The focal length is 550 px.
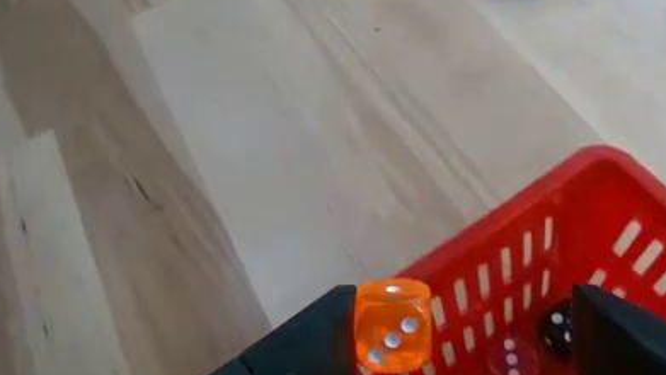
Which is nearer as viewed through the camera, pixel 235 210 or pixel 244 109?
pixel 235 210

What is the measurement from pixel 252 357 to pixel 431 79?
0.553 ft

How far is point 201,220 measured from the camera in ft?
0.672

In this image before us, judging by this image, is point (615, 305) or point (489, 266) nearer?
point (615, 305)

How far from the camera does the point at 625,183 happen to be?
0.122 metres

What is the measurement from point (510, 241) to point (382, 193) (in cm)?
7.3

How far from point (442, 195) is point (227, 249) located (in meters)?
0.077

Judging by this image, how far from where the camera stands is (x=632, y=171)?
0.121 m

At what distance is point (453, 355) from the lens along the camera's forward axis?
0.493 ft

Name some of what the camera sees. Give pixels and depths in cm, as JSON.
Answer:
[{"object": "orange die", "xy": [394, 326], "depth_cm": 10.3}, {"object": "red basket", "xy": [665, 271], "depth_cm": 12.4}, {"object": "table", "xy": [87, 159], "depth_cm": 23.0}]

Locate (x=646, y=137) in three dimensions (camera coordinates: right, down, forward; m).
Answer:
(0.116, -0.019, 0.189)

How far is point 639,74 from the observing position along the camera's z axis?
8.07 inches

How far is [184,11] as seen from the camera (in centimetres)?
26.9

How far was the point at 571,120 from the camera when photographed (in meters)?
0.200

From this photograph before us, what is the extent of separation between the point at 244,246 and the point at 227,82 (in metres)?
0.078

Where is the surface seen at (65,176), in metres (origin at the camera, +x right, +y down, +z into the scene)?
(-0.100, -0.004, 0.227)

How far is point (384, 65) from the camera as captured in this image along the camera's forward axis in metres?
0.230

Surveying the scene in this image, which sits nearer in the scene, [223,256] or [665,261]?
[665,261]
